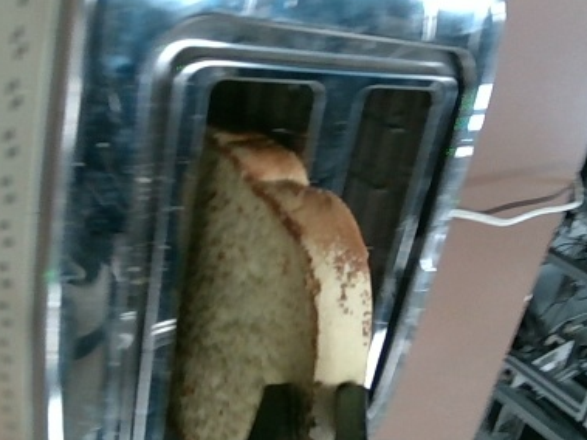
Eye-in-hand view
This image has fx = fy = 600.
Quick one: depth of pixel 313,253? Reply in plain English. Maybe 0.144m.
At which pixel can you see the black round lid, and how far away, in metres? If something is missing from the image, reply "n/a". n/a
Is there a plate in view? No
Tell me the distance between the camera and pixel 36,262. Reply in plain English. Depth: 0.147m.
